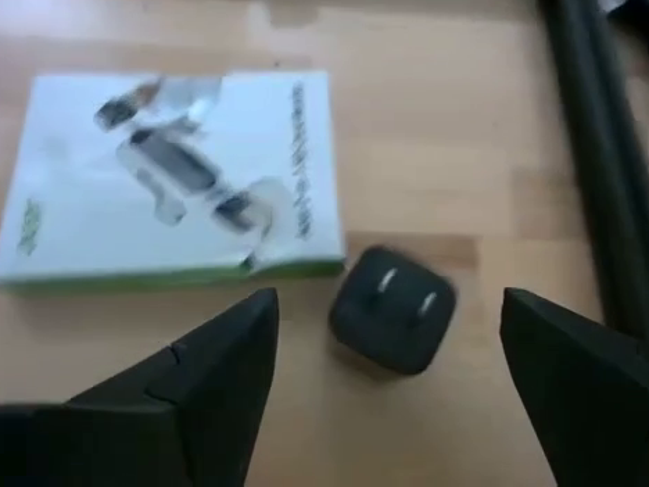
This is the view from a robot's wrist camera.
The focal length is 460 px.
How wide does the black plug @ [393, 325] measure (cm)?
3.8 cm
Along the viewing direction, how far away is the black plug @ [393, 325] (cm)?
14.7 cm
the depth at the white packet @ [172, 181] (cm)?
16.8 cm
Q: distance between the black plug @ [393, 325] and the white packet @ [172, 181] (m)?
0.096 m
